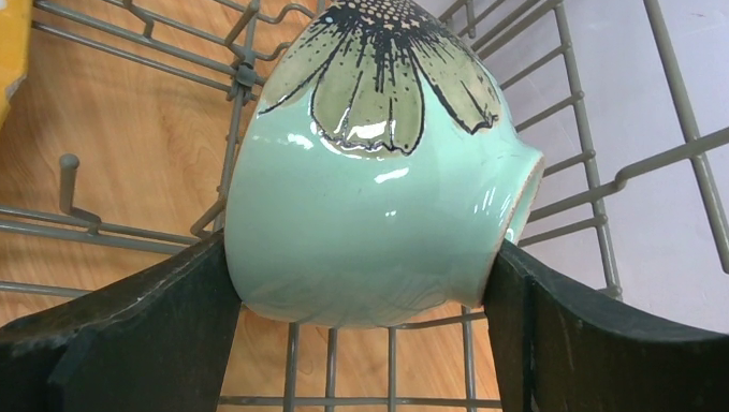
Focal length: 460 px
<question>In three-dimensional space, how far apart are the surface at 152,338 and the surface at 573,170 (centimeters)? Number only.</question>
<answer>26.3</answer>
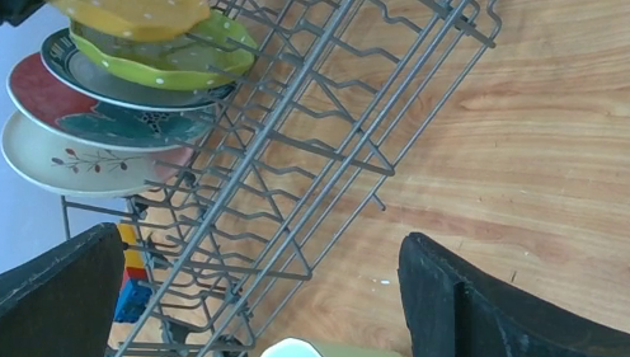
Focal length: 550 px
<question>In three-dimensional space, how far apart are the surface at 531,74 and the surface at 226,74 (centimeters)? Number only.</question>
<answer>26.7</answer>
